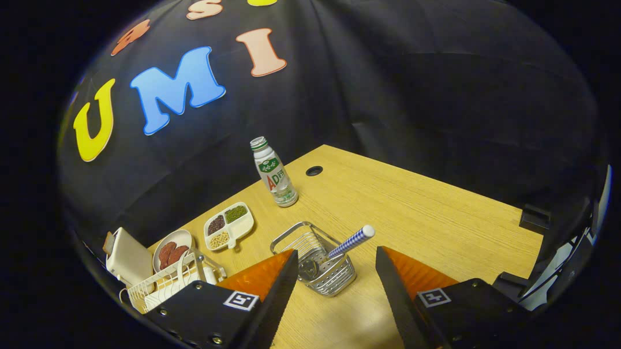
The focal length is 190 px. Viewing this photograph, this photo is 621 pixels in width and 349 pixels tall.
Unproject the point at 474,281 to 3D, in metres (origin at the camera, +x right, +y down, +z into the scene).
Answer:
(0.082, 0.065, 0.054)

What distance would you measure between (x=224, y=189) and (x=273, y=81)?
58.1 centimetres

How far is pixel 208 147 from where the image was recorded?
682mm

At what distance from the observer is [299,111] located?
86.2cm

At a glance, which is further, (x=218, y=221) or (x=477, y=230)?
(x=218, y=221)

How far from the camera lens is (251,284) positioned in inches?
3.53

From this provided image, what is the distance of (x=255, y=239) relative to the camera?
41.8 cm

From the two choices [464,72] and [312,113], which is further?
[312,113]

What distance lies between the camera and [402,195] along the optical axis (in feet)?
1.278

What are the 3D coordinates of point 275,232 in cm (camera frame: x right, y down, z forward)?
(-8.7, 15.5, 42.1)

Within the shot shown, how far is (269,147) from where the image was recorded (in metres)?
0.431

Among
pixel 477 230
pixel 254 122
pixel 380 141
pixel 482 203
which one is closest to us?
pixel 477 230

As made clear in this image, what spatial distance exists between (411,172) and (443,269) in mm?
318

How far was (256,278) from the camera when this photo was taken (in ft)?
0.316

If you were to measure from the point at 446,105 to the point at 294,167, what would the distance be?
65.2cm

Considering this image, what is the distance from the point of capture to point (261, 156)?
1.377 feet

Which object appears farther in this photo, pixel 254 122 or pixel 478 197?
pixel 254 122

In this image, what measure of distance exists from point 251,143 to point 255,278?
369mm

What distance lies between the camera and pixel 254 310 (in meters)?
0.062

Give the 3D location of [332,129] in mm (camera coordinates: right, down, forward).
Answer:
(108, -270, 959)

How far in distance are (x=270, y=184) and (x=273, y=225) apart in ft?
0.380

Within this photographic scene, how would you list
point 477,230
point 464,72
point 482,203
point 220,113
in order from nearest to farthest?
point 477,230 → point 482,203 → point 464,72 → point 220,113

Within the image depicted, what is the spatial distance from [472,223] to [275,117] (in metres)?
0.831
